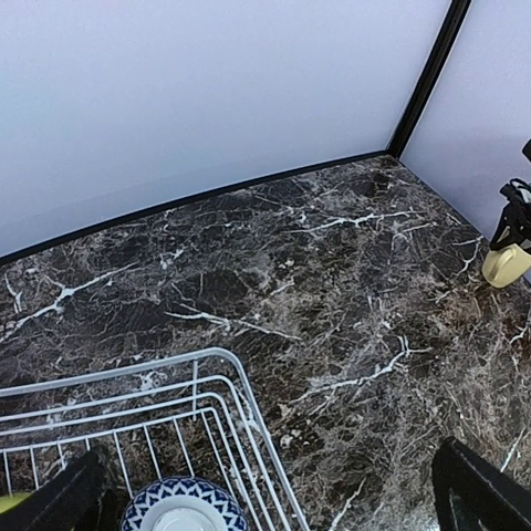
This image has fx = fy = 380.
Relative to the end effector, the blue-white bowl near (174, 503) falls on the left.
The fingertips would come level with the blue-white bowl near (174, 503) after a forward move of 91 mm.
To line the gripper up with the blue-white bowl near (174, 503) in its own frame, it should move 75 mm to the left and 183 mm down.
